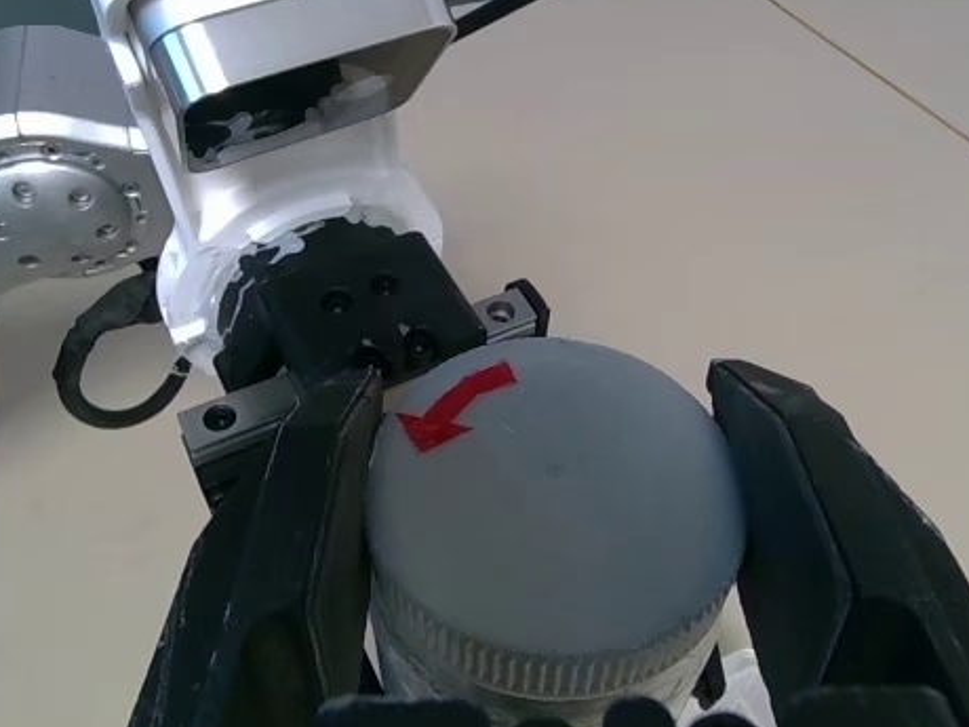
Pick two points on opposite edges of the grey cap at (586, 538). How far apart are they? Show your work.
Real size ≈ 4.7 cm
Edge pixels: (369, 538), (744, 538)
Size in the image = 744 − 369 = 375 px
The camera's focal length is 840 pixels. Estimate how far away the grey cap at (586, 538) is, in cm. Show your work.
Distance from the camera = focal length × real size ÷ size in the image = 840 × 4.7 ÷ 375 = 10.5 cm
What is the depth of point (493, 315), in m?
0.19
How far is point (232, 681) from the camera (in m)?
0.07
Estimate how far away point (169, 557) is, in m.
0.34
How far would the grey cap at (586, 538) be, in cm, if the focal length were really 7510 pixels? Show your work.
Distance from the camera = focal length × real size ÷ size in the image = 7510 × 4.7 ÷ 375 = 94.1 cm
